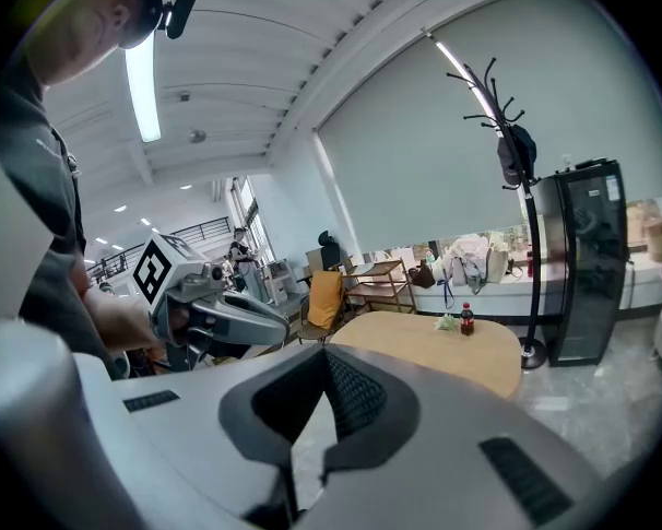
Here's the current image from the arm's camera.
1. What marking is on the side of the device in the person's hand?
A black and white square marker
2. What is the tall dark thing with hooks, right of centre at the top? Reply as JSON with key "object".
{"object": "coat rack"}
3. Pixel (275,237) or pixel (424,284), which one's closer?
pixel (424,284)
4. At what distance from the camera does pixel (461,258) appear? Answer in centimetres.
111
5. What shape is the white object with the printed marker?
A cube
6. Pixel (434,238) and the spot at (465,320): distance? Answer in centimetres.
101
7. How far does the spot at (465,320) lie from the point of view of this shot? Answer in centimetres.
61
